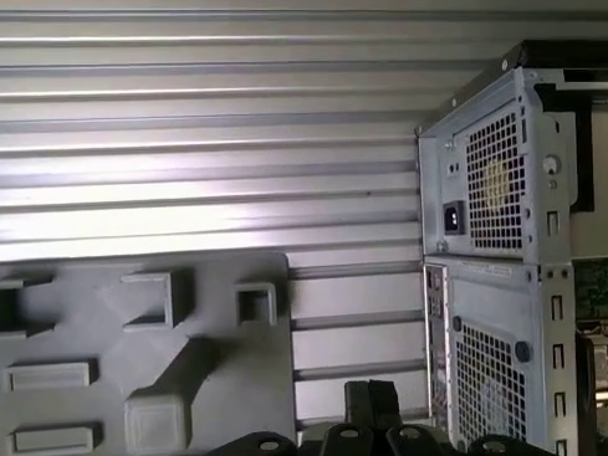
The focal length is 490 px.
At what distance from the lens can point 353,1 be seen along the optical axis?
385 mm

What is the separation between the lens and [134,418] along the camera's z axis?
0.227 meters

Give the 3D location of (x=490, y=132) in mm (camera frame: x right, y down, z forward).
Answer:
(109, -56, 283)

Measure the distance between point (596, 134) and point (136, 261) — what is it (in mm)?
306

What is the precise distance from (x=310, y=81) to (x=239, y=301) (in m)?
0.176

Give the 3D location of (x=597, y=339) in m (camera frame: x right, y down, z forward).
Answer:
(0.234, 0.089, 0.375)

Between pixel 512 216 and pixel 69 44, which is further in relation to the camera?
pixel 69 44

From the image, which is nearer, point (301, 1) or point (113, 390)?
point (113, 390)

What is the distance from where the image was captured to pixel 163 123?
14.76 inches

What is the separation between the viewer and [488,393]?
26.9 cm

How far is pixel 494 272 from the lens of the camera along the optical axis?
0.255 metres

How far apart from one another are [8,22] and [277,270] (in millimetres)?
266

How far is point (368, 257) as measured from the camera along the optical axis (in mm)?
381

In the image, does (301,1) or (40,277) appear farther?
(301,1)

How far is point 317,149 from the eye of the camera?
381mm

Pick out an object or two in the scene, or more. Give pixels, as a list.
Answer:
- tray [131, 380]

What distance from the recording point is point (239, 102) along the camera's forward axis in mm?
378

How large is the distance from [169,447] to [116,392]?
151 mm
